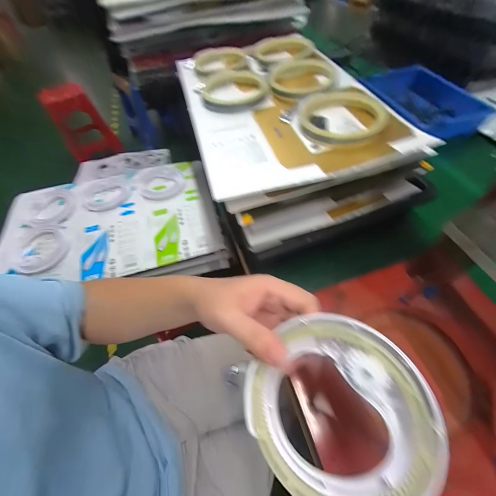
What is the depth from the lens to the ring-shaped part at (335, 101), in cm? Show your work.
Edge pixels: (298, 121), (389, 114)
True size parallel to the image plane: about 14.2 cm
Apparent size = sqrt((389 - 298)^2 + (121 - 114)^2) = 91 px
Focal length: about 240 px
Distance = focal length * true size / apparent size = 240 * 14.2 / 91 = 37.5 cm
